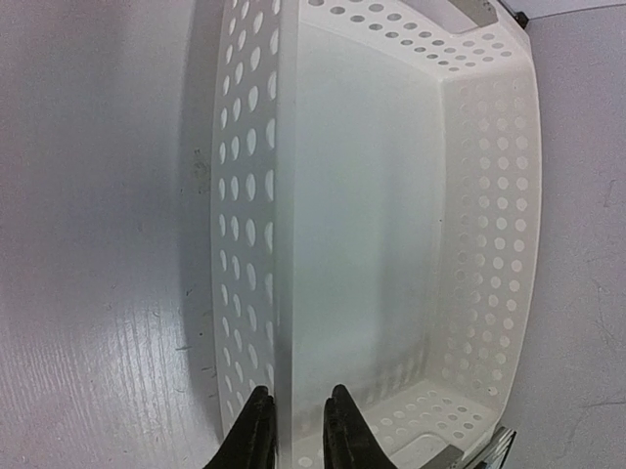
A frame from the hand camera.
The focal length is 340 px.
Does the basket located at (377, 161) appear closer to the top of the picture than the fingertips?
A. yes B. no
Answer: A. yes
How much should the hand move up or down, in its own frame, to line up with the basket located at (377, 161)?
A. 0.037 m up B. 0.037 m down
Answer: A. 0.037 m up
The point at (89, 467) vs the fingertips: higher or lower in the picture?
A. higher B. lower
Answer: B. lower
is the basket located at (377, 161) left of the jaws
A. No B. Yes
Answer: A. No
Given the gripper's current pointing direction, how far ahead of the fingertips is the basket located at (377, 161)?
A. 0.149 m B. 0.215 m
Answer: A. 0.149 m
